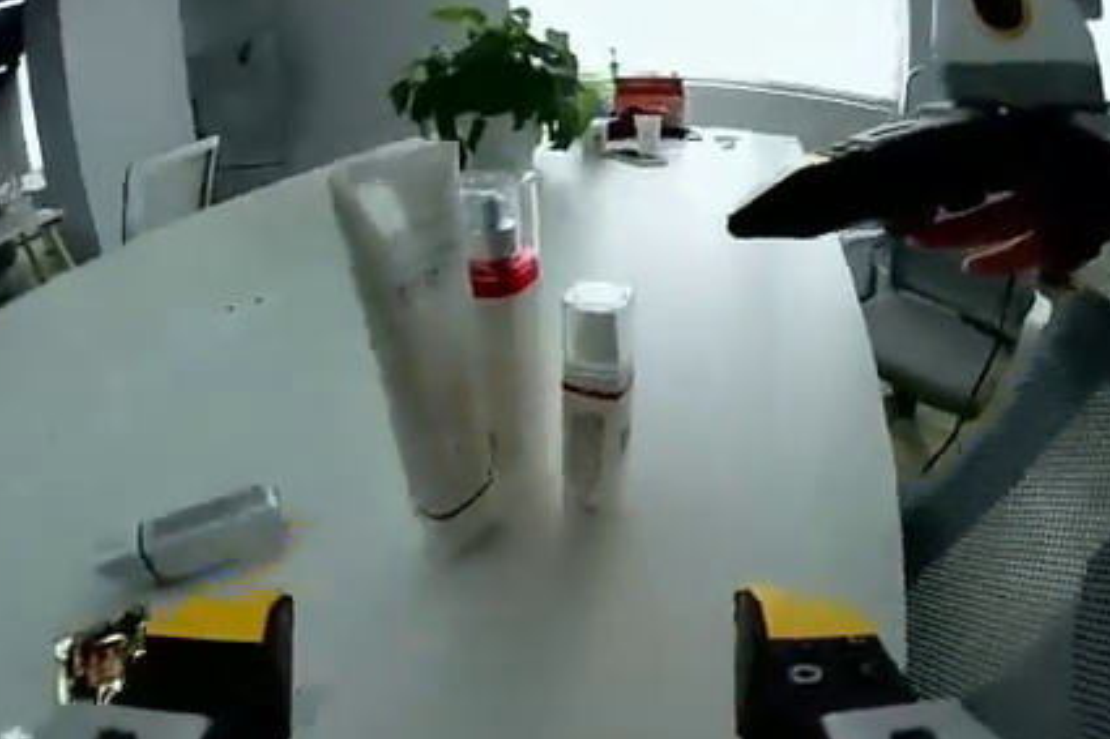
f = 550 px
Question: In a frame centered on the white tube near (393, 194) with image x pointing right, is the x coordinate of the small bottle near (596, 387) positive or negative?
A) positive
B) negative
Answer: A

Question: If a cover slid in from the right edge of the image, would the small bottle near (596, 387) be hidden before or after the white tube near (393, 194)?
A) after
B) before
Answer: B

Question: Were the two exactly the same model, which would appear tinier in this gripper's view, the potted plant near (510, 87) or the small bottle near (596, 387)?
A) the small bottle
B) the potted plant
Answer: B

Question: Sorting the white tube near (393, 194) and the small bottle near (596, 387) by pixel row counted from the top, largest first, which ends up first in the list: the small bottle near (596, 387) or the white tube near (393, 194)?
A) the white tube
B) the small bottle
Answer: B

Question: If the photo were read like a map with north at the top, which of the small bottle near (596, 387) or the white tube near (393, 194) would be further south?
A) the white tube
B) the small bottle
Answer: B

